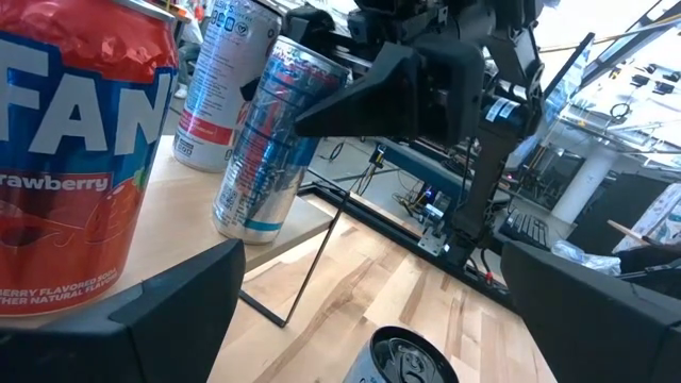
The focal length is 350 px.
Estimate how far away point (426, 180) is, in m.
1.164
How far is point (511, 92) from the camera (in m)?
0.513
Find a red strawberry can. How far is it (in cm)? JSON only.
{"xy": [88, 52], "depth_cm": 10.2}
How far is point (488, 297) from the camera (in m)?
0.730
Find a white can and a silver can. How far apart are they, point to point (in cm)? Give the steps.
White can: pixel (242, 32), depth ≈ 28.1 cm
Silver can: pixel (303, 78), depth ≈ 19.2 cm
Difference in the image plane ≈ 9.2 cm
Depth difference = 28.1 - 19.2 = 8.9 cm
Distance = √(difference in the image plane² + depth difference²) = √(9.2² + 8.9²) = 12.8 cm
